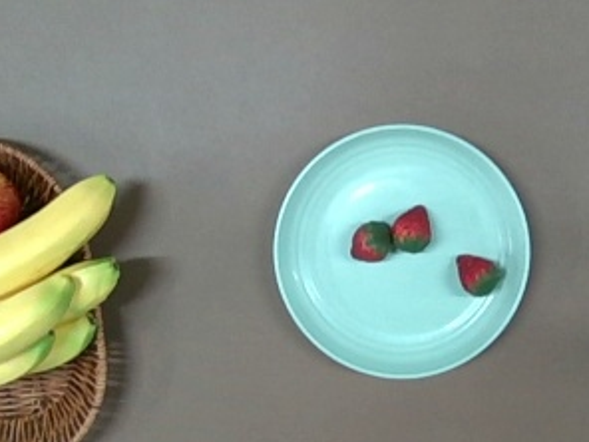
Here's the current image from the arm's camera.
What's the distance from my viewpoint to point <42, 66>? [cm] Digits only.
65.1

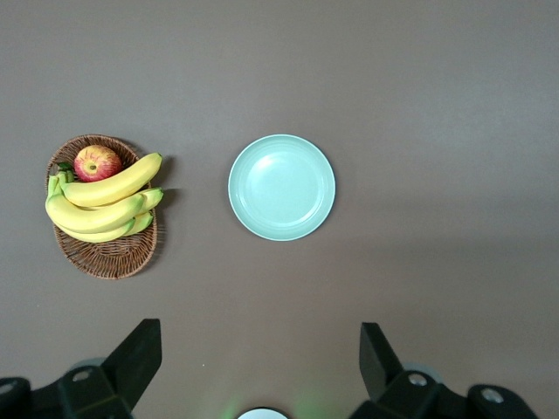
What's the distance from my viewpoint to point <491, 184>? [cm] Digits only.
63.6

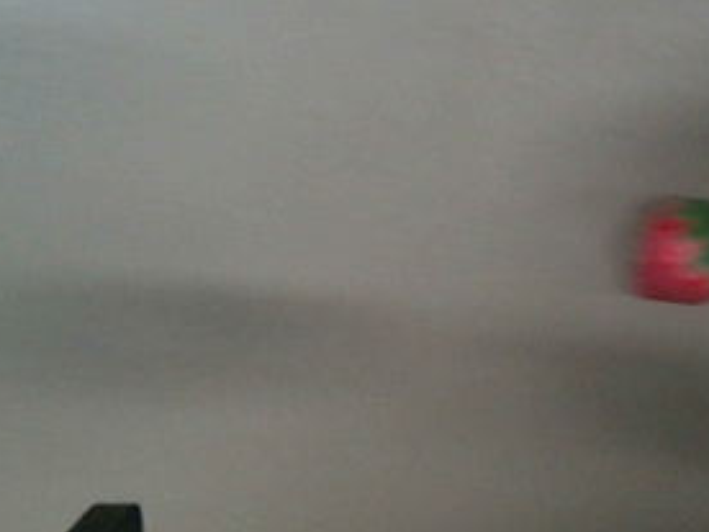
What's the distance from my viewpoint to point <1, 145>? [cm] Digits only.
31.4

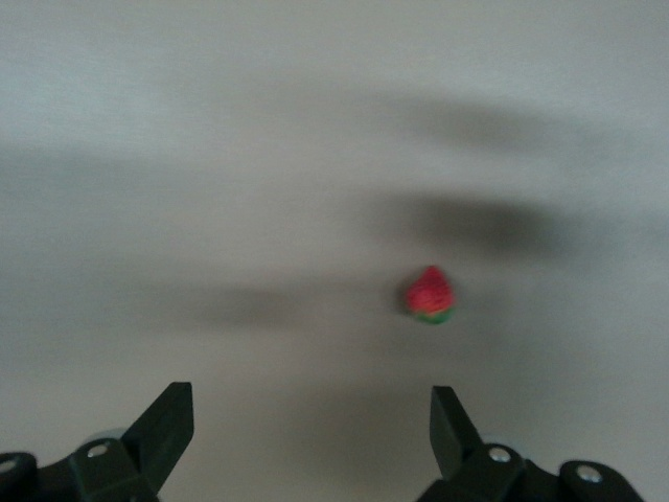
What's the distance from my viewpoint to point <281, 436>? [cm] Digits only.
30.2

